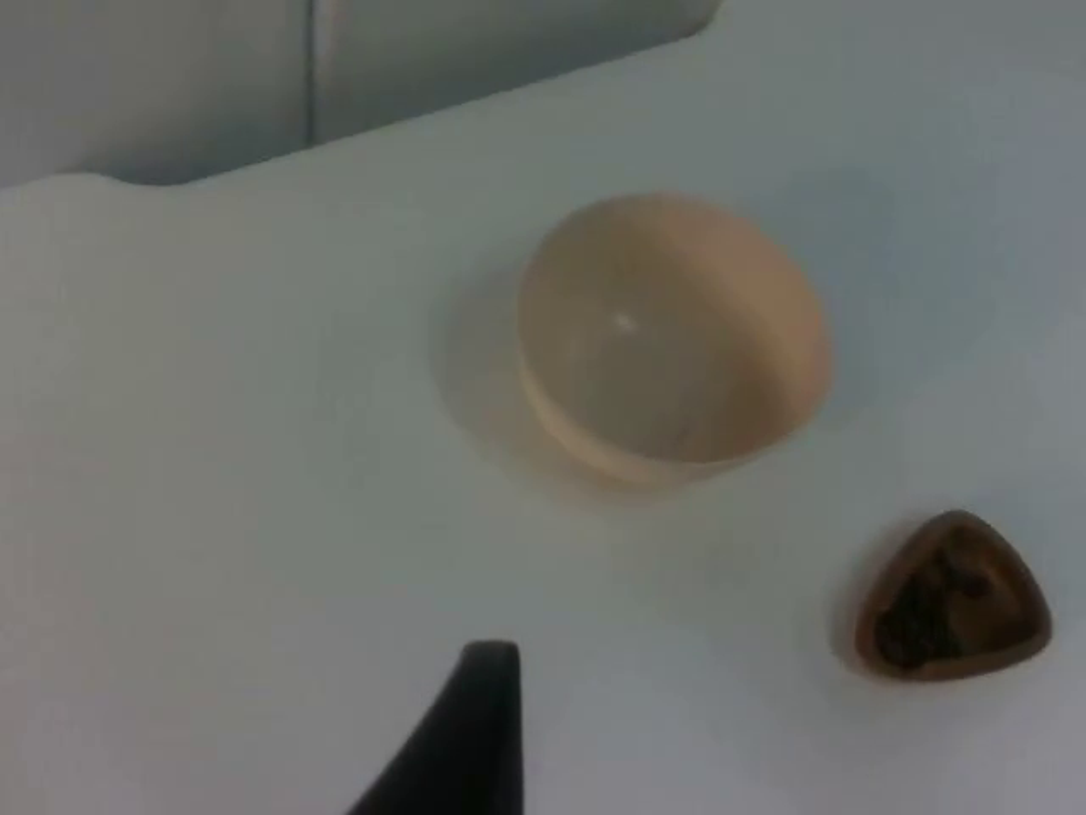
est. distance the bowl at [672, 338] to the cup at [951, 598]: 18.4 cm
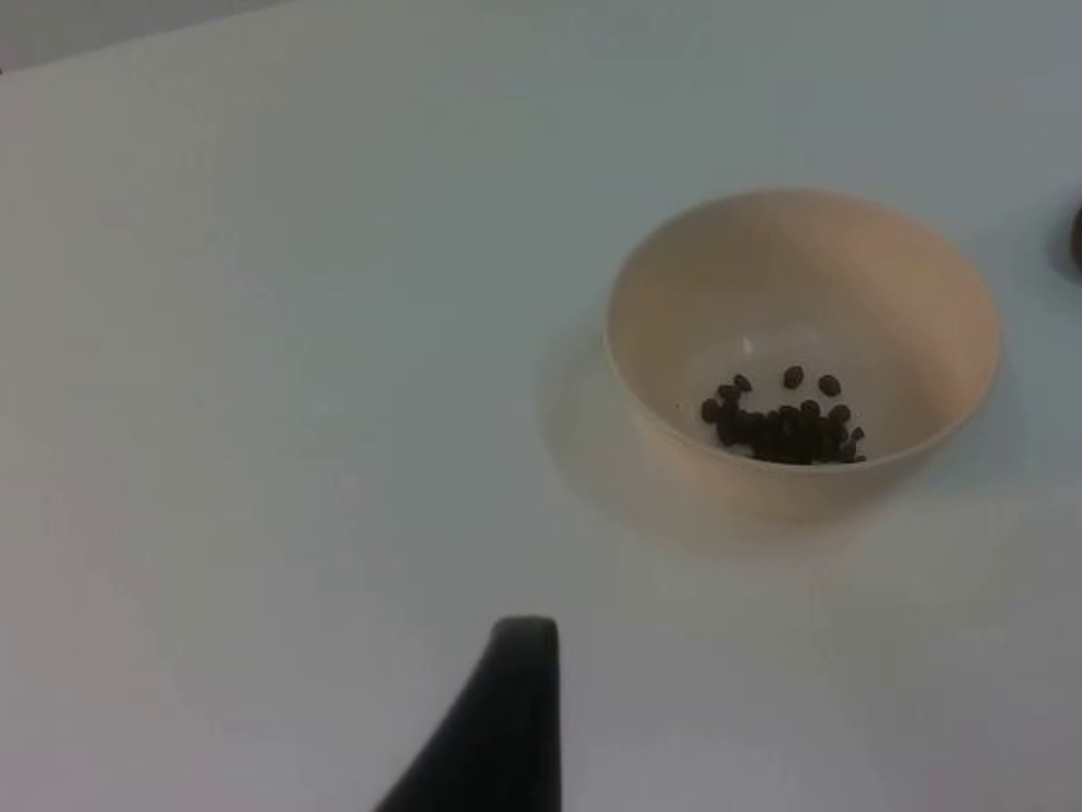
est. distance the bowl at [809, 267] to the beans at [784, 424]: 6.9 cm
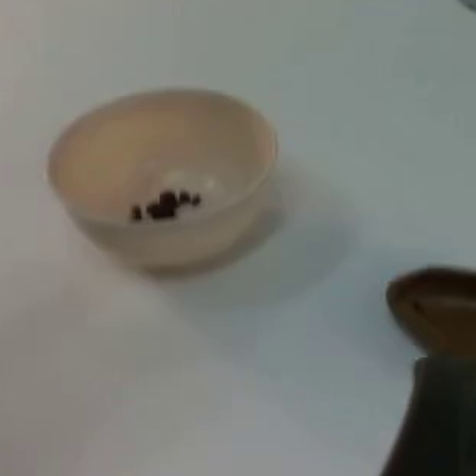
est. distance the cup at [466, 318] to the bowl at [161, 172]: 24.9 cm
